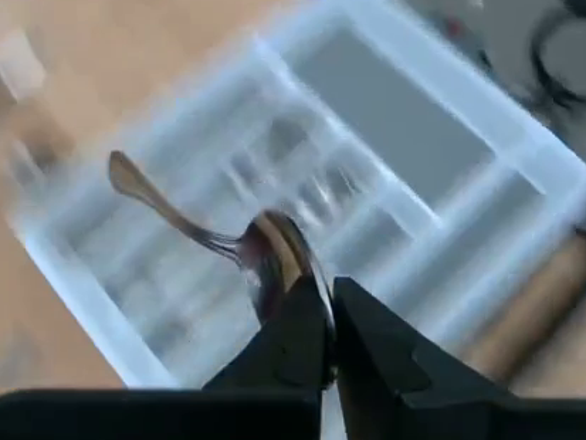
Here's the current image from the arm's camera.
In terms of distance to the camera, which is greater: the spot at x=47, y=111 or the spot at x=54, y=361? Tell me briefly.

Probably the spot at x=47, y=111.

In terms of distance to the camera, which is greater: the spot at x=510, y=420 or the spot at x=256, y=189? Tell me briefly.

Probably the spot at x=256, y=189.

In terms of distance to the camera, which is greater: the spot at x=495, y=22 or the white tray at pixel x=406, y=200? Tell me briefly.

Probably the spot at x=495, y=22.

The spot at x=413, y=185: less than 20 inches from camera?

yes

Let me know the depth of the spot at x=84, y=196. In inches, please. Tell me briefly.

Roughly 15.4 inches from the viewpoint.

